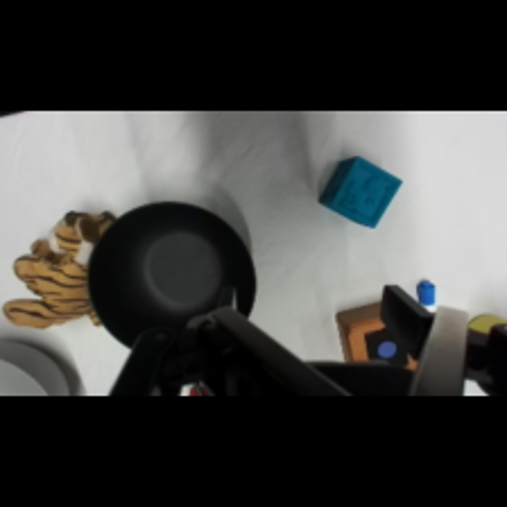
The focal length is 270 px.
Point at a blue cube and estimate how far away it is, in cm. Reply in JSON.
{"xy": [361, 191], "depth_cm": 28.0}
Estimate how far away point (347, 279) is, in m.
0.35
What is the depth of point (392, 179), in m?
0.28
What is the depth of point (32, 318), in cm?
28.1
